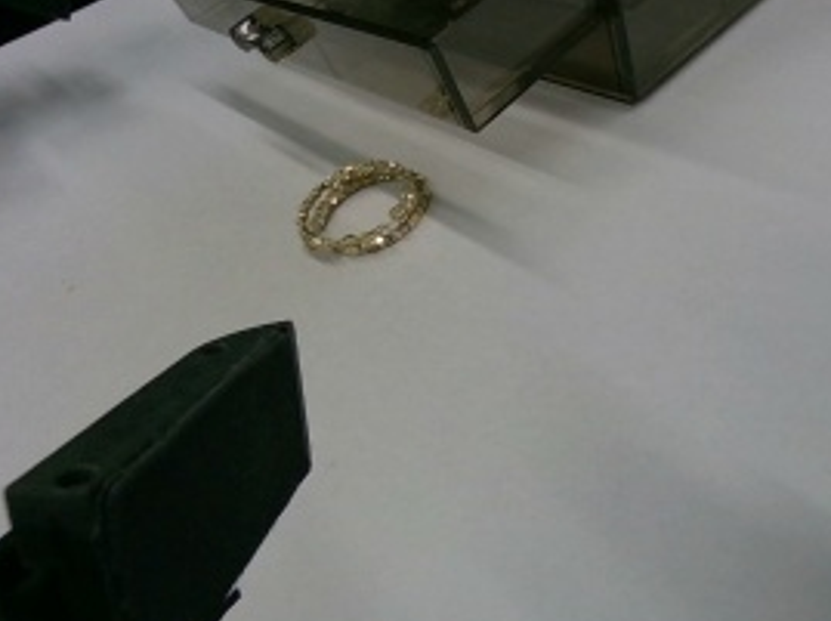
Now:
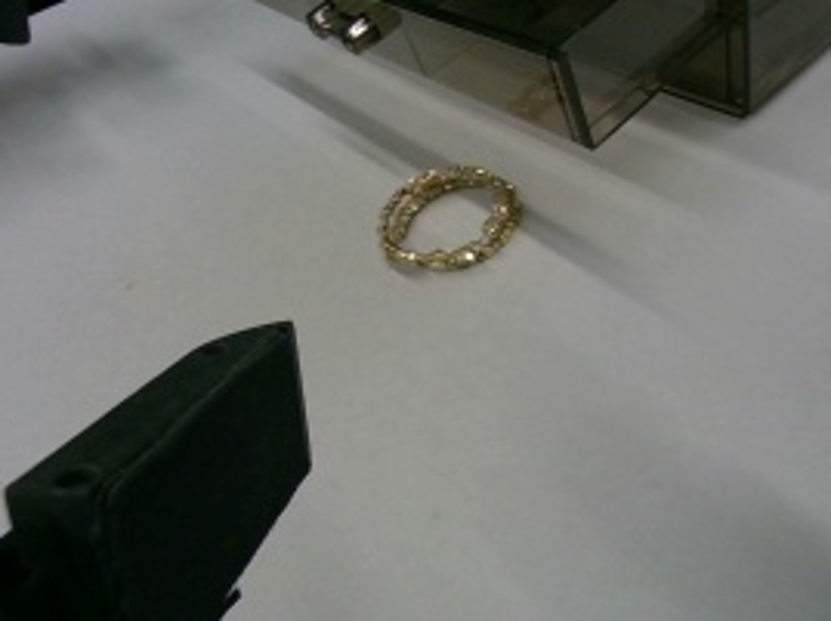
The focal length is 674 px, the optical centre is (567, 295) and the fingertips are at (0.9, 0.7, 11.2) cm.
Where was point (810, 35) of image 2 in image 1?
[694, 26]
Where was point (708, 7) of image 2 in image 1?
[588, 3]
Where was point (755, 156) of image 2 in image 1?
[645, 138]
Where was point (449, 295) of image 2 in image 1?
[362, 277]
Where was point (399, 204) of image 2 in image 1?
[318, 198]
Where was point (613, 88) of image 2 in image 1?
[496, 77]
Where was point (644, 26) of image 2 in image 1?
[518, 19]
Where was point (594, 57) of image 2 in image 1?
[475, 49]
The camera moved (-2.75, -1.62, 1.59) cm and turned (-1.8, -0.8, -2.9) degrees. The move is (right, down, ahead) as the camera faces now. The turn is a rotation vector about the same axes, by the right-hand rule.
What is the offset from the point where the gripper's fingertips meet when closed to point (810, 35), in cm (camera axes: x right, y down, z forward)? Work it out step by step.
In image 1: (694, 26)
Lens distortion: small
Without the rotation = (694, 26) rotated by (1.8, 0.8, 2.9) degrees = (720, 7)
Shift in x = 720 - 810 = -90 px
Pixels from centre = 720 - 567 = 153 px
Depth = (focal length * move right - pixels from centre * move ahead) / shift = (674 * (-2.75) - 153 * 1.59) / (-90) = (-1853.5 - 243.27) / (-90) = -2096.77 / (-90) = 23.3 cm
Right of the camera = (x - centre x) * depth / focal length = (810 - 567) * 23.3 / 674 = 8.4 cm
Down from the camera = (y - centre y) * depth / focal length = (35 - 295) * 23.3 / 674 = -9.0 cm
From the fingertips = (right, down, depth) - fingertips = (8.4, -9.0, 23.3) - (0.9, 0.7, 11.2) = (7.5, -9.7, 12.1) cm
Between the fingers? no
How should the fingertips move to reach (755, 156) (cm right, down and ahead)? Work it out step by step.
In image 1: (645, 138)
Lens distortion: small
Without the rotation = (645, 138) rotated by (1.8, 0.8, 2.9) degrees = (664, 120)
Shift in x = 664 - 755 = -91 px
Pixels from centre = 664 - 567 = 97 px
Depth = (focal length * move right - pixels from centre * move ahead) / shift = (674 * (-2.75) - 97 * 1.59) / (-91) = (-1853.5 - 154.23) / (-91) = -2007.73 / (-91) = 22.1 cm
Right of the camera = (x - centre x) * depth / focal length = (755 - 567) * 22.1 / 674 = 6.2 cm
Down from the camera = (y - centre y) * depth / focal length = (156 - 295) * 22.1 / 674 = -4.6 cm
From the fingertips = (right, down, depth) - fingertips = (6.2, -4.6, 22.1) - (0.9, 0.7, 11.2) = (5.3, -5.3, 10.9) cm
Between the fingers? no
